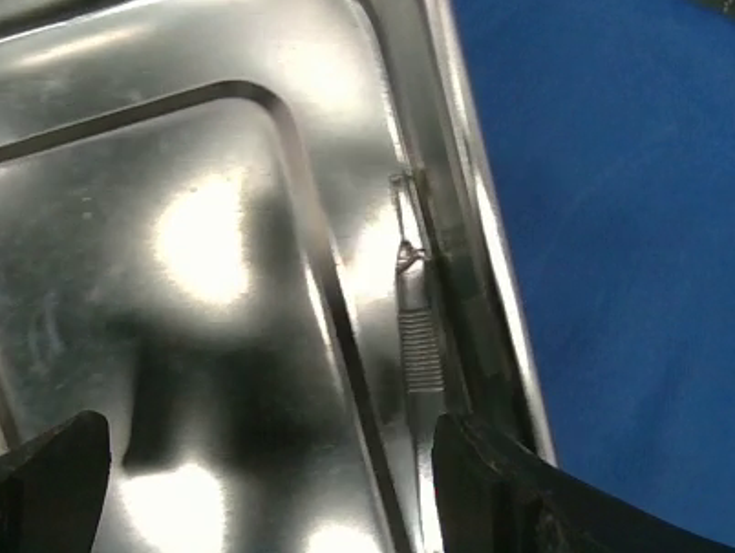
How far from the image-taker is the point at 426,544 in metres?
0.188

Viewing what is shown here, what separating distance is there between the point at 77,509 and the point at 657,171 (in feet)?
0.504

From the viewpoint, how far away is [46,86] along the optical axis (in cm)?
17.5

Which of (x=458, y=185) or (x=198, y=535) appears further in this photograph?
(x=198, y=535)

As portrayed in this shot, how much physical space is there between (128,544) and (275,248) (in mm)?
88

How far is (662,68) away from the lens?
18.4 centimetres

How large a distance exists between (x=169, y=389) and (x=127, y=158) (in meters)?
0.059

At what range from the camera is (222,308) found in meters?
0.181

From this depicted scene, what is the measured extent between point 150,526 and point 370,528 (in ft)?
0.193

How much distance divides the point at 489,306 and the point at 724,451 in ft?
0.297

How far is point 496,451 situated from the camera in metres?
0.114

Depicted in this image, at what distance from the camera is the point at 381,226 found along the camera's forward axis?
0.183m

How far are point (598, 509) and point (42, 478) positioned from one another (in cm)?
8.0

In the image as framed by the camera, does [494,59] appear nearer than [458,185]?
No

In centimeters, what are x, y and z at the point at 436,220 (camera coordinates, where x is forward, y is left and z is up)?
(18.0, -1.6, 1.3)

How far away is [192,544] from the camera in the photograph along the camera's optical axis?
184 mm

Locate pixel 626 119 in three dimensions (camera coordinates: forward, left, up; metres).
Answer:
(0.184, -0.063, 0.038)

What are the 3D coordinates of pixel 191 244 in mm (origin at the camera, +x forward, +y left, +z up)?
(180, 45, 8)

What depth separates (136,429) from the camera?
18.1 centimetres

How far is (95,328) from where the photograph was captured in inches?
7.04

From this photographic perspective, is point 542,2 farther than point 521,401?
Yes
